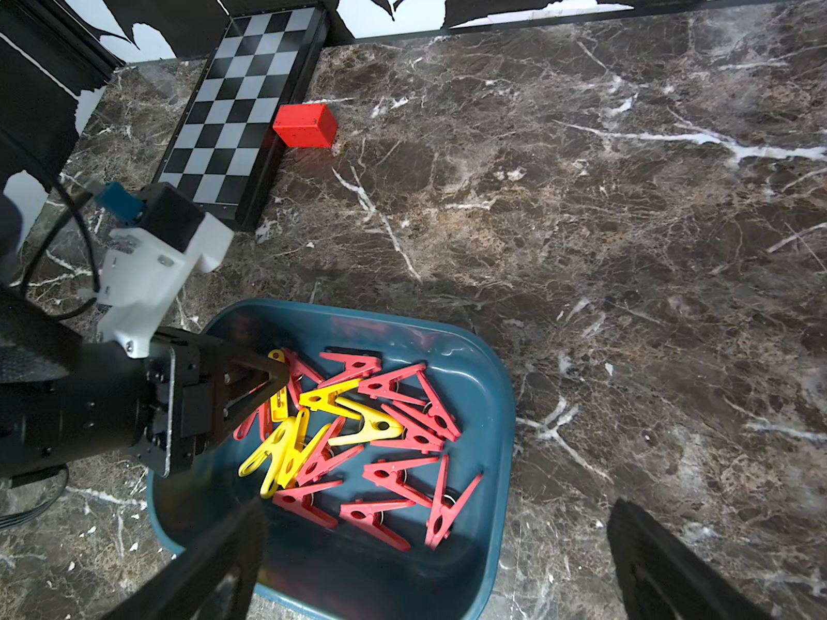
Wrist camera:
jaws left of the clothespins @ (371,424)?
No.
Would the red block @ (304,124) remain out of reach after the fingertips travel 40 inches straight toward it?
No.
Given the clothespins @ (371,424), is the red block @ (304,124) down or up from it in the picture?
Up.
